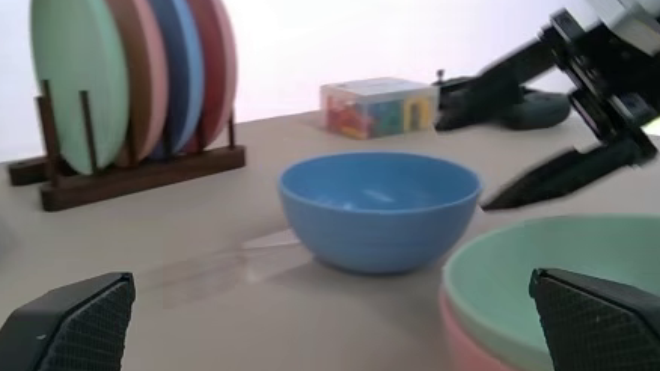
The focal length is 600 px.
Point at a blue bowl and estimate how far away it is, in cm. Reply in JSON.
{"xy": [406, 229], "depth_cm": 35.0}
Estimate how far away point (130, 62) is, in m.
0.525
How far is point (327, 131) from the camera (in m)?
0.784
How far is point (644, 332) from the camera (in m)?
0.071
